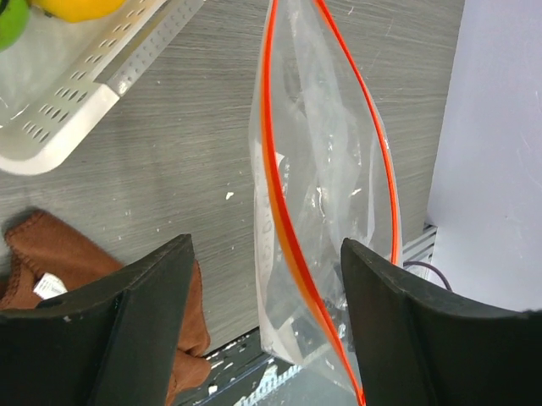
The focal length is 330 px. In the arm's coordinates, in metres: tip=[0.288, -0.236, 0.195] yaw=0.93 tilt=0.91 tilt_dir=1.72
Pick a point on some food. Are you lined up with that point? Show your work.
Food: pixel (74, 14)
Where the gripper would land if it went straight down: (266, 242)
Offset right in the picture ≈ -0.033 m
Offset up in the picture ≈ 0.109 m
Picture right, in the arm's axes = (cos(yaw), sin(yaw)) = (cos(0.93), sin(0.93)) = (0.598, 0.802)
Picture up, in the arm's axes = (-sin(yaw), cos(yaw)) = (-0.802, 0.598)
Move = offset right × picture right + offset up × picture up = -0.033 × (0.598, 0.802) + 0.109 × (-0.802, 0.598) = (-0.107, 0.039) m
Target = tip + move = (0.288, -0.236) + (-0.107, 0.039) = (0.181, -0.197) m
Length of the move = √((-0.107)² + 0.039²) = 0.114 m
Lined up (within 0.02 m)? 0.114 ≥ 0.02, so no
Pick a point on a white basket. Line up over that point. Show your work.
White basket: pixel (61, 109)
Where the gripper would land if it went straight down: (266, 242)
Offset right in the picture ≈ -0.050 m
Offset up in the picture ≈ 0.056 m
Picture right, in the arm's axes = (cos(yaw), sin(yaw)) = (cos(0.93), sin(0.93)) = (0.598, 0.802)
Picture up, in the arm's axes = (-sin(yaw), cos(yaw)) = (-0.802, 0.598)
Move = offset right × picture right + offset up × picture up = -0.050 × (0.598, 0.802) + 0.056 × (-0.802, 0.598) = (-0.075, -0.007) m
Target = tip + move = (0.288, -0.236) + (-0.075, -0.007) = (0.213, -0.243) m
Length of the move = √((-0.075)² + (-0.007)²) = 0.075 m
Already lined up (within 0.02 m)? 0.075 ≥ 0.02, so no
